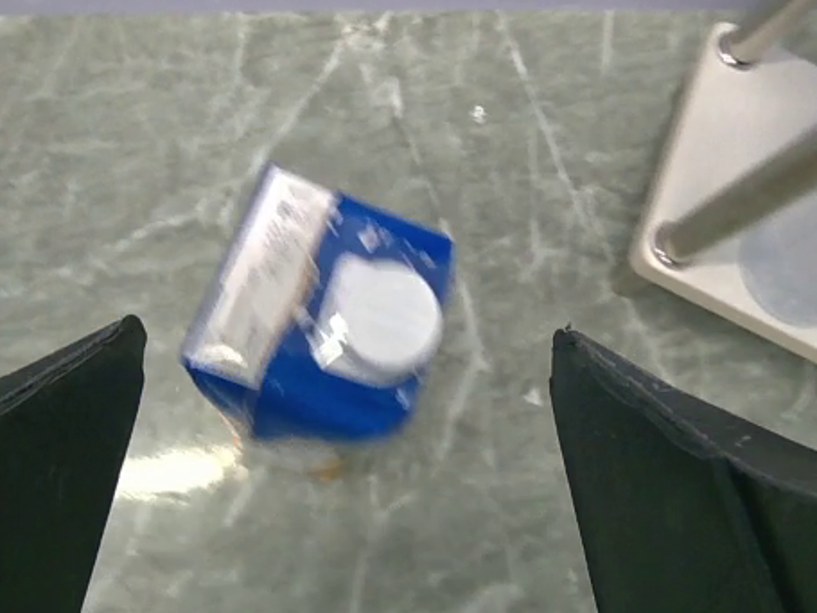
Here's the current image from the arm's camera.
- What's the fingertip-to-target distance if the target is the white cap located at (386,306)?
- Approx. 43 mm
